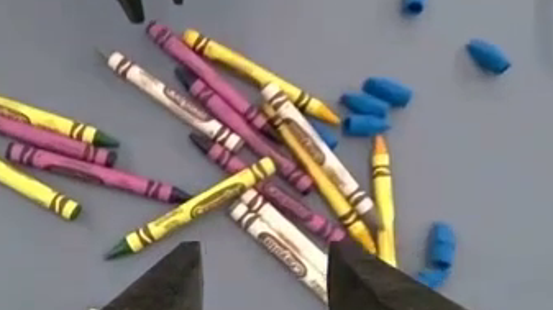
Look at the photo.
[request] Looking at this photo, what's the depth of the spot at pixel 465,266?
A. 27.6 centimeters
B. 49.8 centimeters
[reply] A
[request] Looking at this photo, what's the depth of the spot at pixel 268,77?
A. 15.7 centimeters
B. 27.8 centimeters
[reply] B
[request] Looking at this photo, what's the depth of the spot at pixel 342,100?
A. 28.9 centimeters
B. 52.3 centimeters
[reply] A
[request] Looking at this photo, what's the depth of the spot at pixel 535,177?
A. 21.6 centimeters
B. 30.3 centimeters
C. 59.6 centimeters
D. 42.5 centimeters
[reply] B
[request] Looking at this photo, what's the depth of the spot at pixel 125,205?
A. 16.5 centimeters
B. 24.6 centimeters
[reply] B
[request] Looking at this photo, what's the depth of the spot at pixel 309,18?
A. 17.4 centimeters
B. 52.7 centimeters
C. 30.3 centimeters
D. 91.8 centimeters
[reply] C
